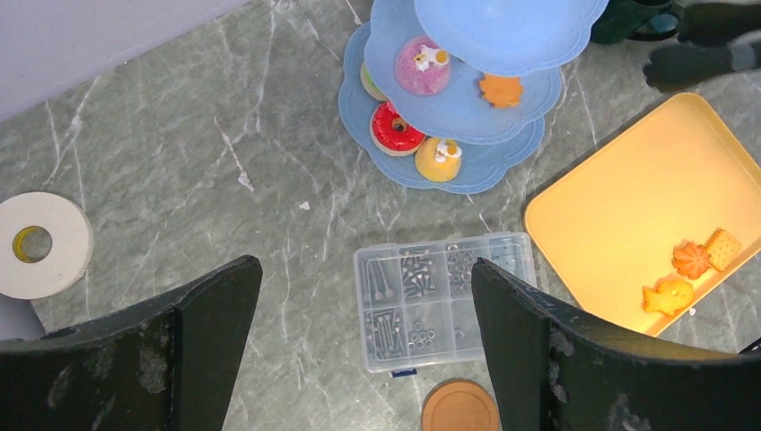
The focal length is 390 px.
Euclidean distance to the small orange treat at <502, 89> from fingertips:
301 millimetres
the pink cake at <421, 67> separation from fingertips:
258 millimetres
camera-to-red doughnut at <395, 135> distance:
454 millimetres
L/R of the red doughnut at <395, 135> w.r.t. gripper:
right
